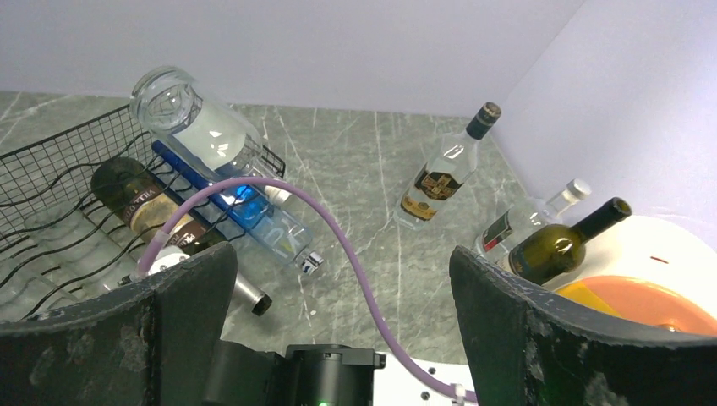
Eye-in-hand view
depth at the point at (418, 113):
934 millimeters
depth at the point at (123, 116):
634 millimeters
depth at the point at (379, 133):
837 millimeters
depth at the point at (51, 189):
520 millimeters
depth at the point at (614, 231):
572 millimeters
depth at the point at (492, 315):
102 millimeters
